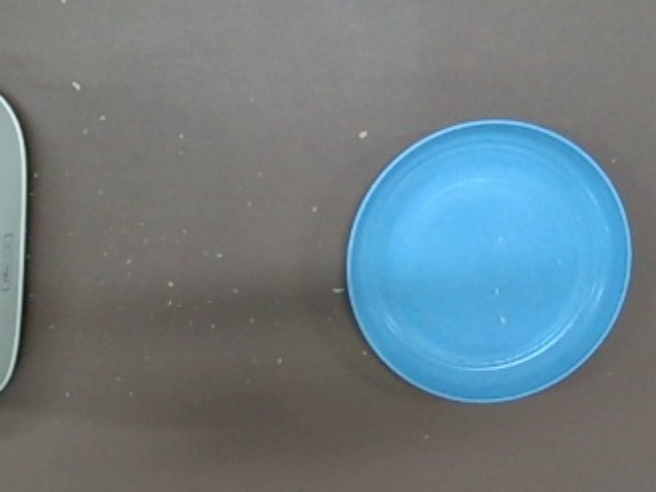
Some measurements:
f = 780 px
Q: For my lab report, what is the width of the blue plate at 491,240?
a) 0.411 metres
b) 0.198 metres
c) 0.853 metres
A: b
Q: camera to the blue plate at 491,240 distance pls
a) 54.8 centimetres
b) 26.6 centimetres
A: a
